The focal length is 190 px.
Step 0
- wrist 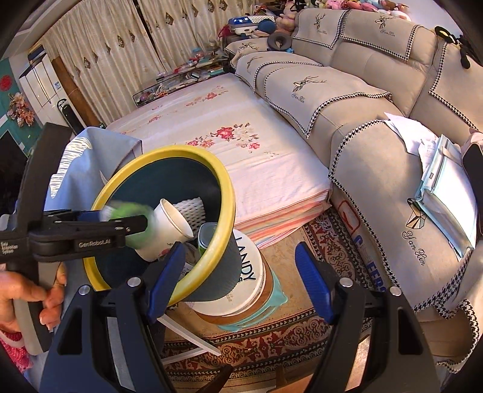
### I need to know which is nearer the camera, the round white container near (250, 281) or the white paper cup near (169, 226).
Pretty sure it's the white paper cup.

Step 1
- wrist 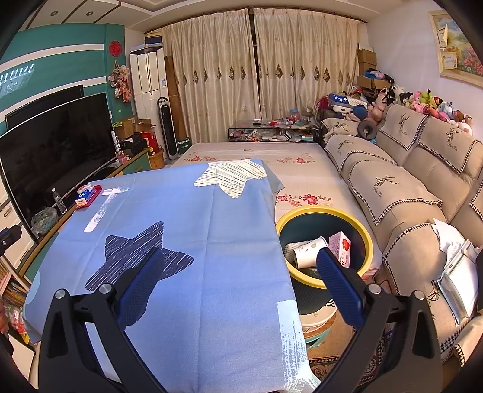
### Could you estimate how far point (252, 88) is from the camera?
It's 2384 millimeters away.

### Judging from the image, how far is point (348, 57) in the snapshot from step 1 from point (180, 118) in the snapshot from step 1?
Approximately 2726 millimeters.

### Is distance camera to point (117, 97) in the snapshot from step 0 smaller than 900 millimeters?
No.

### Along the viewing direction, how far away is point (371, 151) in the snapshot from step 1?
Maybe 1266 millimeters.

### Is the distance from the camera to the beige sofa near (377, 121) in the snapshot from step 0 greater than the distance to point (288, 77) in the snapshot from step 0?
No.

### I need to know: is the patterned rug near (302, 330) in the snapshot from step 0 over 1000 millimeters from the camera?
No.

